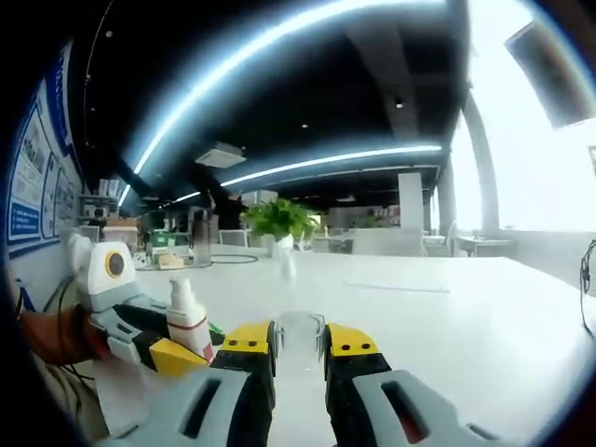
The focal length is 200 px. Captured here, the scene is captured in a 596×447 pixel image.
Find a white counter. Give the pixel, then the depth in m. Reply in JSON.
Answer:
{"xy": [447, 307], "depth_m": 0.291}

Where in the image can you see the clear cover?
[299, 337]

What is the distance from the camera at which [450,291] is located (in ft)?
1.22

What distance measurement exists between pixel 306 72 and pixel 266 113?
39.93 inches

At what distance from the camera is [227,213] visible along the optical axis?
200.24 inches

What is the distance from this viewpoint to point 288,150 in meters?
3.82

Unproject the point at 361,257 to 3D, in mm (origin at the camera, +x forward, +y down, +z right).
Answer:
(1074, 157, 314)

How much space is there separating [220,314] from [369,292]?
33.6 centimetres

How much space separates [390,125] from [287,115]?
1740 millimetres

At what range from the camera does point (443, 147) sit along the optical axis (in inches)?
125.65

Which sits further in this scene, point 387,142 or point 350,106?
point 387,142

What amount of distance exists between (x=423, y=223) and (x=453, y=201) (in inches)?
67.16

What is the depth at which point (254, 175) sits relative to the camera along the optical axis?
479.5cm

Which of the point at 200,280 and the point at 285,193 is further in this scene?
the point at 285,193

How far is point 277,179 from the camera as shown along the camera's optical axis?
16.848 ft

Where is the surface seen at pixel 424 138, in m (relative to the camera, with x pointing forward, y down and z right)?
(3.013, -1.757, 2.275)

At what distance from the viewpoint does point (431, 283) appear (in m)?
0.46

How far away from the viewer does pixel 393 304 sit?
35.9 centimetres

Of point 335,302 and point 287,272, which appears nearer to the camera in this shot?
point 287,272
